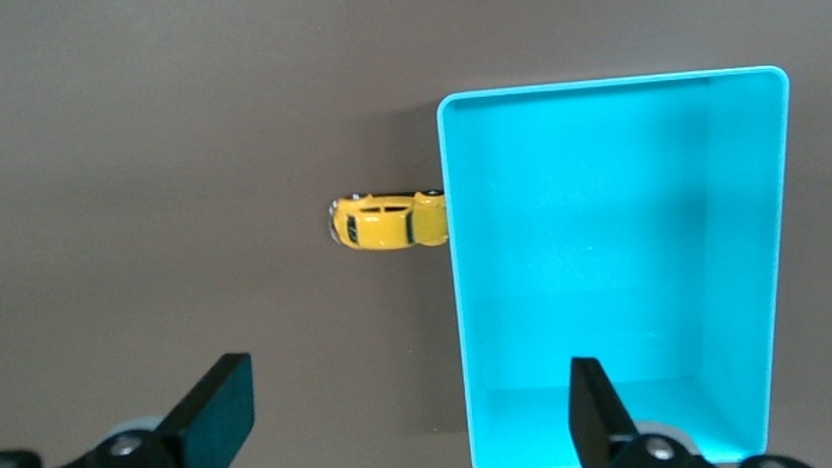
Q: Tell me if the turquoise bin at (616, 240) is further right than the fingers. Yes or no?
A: yes
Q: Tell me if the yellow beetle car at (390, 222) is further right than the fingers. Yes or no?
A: no
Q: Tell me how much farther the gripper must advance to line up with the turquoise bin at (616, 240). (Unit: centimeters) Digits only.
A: 33
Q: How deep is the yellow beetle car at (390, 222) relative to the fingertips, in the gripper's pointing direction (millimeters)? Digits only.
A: 303
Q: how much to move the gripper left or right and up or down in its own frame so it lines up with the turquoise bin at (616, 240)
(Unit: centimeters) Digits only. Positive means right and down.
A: (17, 4)
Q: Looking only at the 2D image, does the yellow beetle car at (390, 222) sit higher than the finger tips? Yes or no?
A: yes
